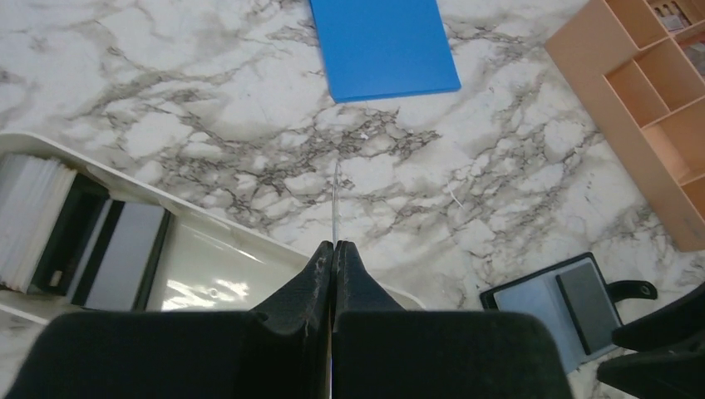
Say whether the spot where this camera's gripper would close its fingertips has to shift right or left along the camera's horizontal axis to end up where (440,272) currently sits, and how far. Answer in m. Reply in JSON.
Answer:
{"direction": "right", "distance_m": 0.092}

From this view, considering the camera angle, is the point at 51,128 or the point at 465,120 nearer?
the point at 51,128

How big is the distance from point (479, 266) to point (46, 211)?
1.212 feet

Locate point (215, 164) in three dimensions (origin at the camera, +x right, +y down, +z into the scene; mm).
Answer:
(-132, -37, 337)

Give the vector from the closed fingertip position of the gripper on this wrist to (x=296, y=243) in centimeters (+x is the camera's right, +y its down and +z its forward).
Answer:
(-4.8, 1.8, 18.7)

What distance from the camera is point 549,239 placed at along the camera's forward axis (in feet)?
1.331

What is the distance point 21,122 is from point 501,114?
486 mm

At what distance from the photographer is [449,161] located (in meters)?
0.401

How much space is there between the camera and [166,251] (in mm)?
306

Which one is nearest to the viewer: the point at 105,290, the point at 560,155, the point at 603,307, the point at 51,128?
the point at 105,290

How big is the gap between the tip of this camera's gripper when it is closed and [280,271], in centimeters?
18.9

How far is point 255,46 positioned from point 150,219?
21.1 cm

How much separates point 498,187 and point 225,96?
1.014 ft

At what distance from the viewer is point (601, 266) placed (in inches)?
16.26

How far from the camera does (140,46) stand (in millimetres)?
351

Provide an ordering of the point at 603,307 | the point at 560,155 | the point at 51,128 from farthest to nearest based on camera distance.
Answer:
the point at 560,155 > the point at 603,307 > the point at 51,128

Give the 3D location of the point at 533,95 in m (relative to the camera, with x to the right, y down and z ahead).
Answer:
(0.228, -0.140, 0.460)

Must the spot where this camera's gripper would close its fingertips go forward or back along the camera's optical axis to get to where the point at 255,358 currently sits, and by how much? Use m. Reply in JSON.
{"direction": "back", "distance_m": 0.113}

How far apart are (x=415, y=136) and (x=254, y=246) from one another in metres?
0.208

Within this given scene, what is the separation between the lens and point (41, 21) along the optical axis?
334mm

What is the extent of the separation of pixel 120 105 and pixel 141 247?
0.468ft

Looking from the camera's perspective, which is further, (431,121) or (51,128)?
(431,121)

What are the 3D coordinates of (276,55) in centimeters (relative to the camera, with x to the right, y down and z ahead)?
(-8.5, -15.9, 38.5)

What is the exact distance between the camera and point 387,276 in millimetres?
348

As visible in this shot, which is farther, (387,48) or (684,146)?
(684,146)

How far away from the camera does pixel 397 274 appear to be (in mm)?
351

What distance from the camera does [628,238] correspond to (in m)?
0.434
